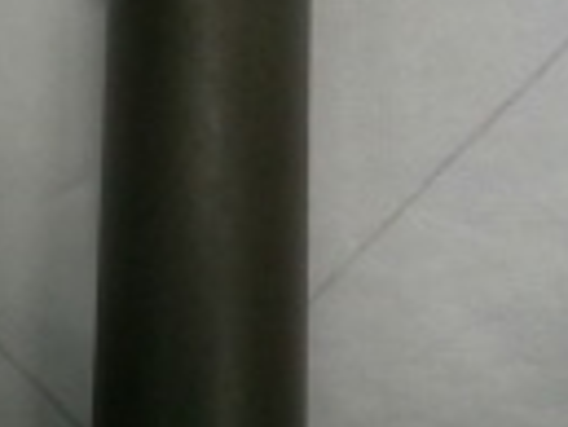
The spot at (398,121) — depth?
It's 0.100 meters away.
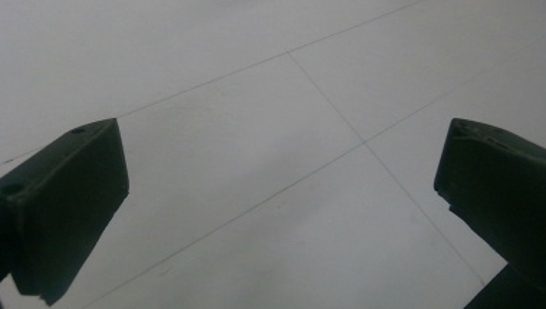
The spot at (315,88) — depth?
It's 0.231 meters away.
